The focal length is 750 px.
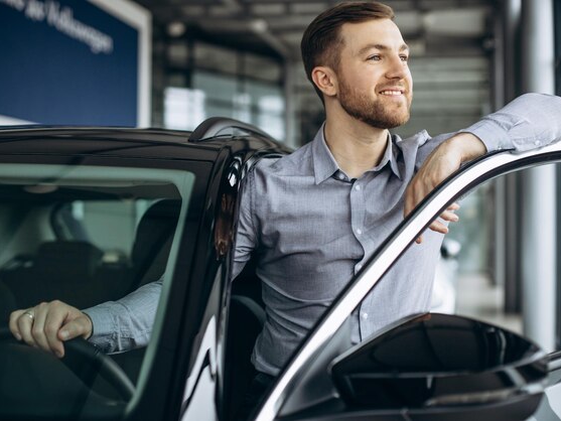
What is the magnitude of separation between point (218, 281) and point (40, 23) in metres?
6.88

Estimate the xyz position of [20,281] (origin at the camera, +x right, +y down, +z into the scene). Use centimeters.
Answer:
(-52, 14, 148)

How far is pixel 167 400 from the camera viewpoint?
3.63 feet

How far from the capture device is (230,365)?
170cm

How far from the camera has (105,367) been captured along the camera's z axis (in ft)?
4.12

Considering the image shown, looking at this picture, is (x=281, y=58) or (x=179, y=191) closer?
(x=179, y=191)

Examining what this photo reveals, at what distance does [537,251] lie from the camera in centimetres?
618

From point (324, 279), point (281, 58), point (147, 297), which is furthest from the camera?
point (281, 58)

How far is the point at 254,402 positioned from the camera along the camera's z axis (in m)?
1.45

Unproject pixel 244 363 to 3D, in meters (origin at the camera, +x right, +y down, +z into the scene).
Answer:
(-0.08, 0.35, 1.73)

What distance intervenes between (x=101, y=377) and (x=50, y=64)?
273 inches

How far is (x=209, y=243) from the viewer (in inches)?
49.5

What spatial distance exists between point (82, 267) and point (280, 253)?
440 millimetres

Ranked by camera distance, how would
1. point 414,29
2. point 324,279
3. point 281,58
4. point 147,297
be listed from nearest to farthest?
point 147,297 < point 324,279 < point 414,29 < point 281,58

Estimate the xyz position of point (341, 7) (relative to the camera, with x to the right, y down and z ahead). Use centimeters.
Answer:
(16, -51, 189)

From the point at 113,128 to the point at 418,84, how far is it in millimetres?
17158

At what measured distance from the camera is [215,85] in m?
15.3

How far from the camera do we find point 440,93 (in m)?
19.5

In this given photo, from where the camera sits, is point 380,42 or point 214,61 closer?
point 380,42

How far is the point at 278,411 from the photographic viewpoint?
3.37 feet

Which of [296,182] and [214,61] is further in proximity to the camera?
[214,61]

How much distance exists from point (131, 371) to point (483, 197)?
62.1 feet

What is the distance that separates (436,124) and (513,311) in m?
13.7
